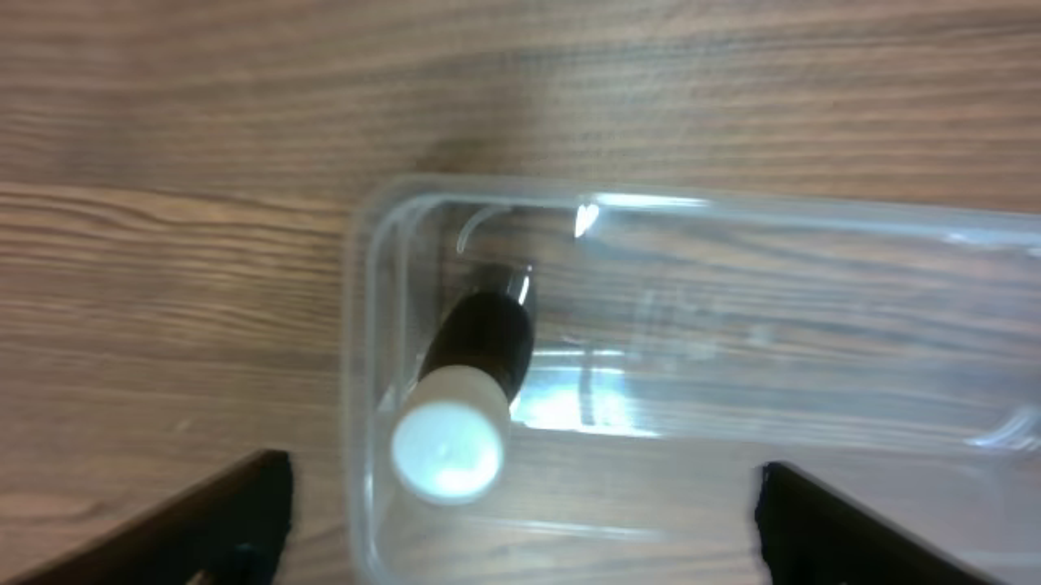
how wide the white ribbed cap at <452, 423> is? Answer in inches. around 1.1 inches
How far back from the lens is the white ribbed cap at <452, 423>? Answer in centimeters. around 12.7 centimeters
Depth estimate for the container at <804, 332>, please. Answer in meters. around 0.246 meters
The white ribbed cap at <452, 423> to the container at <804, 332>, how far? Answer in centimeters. around 19.0 centimeters
